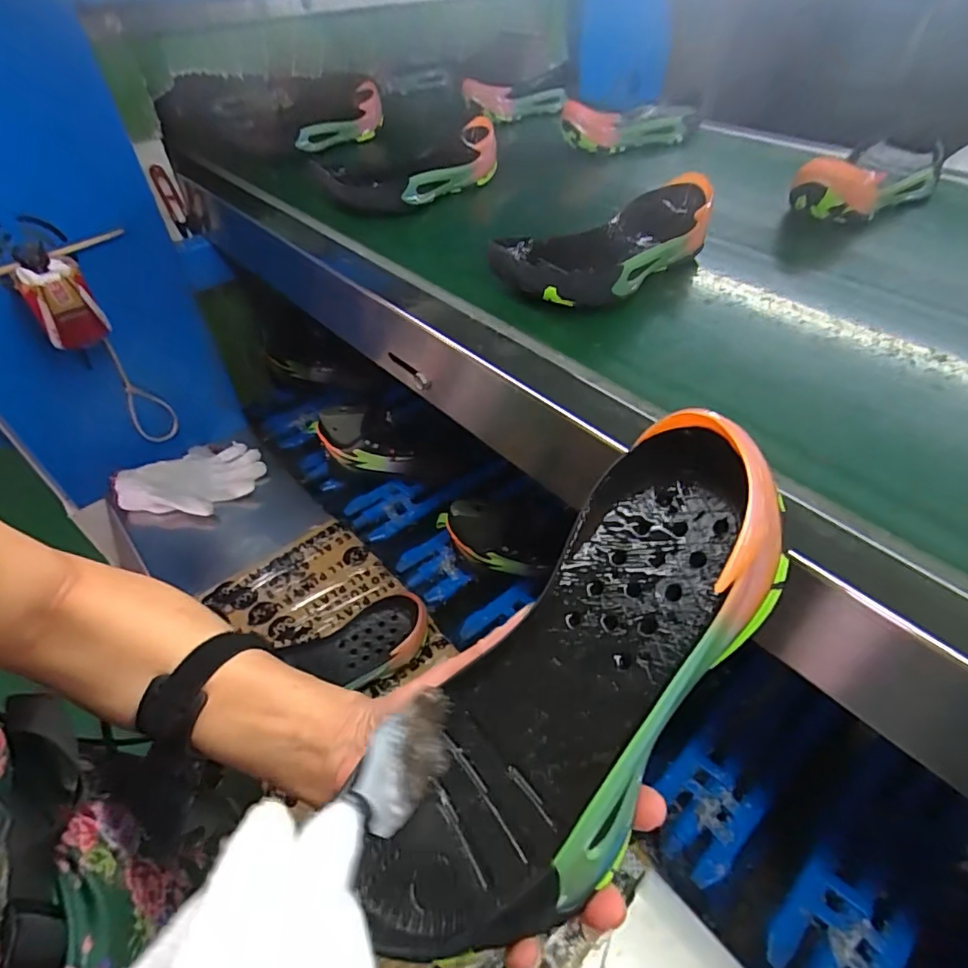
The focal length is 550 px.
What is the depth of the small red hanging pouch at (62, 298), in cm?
64.8
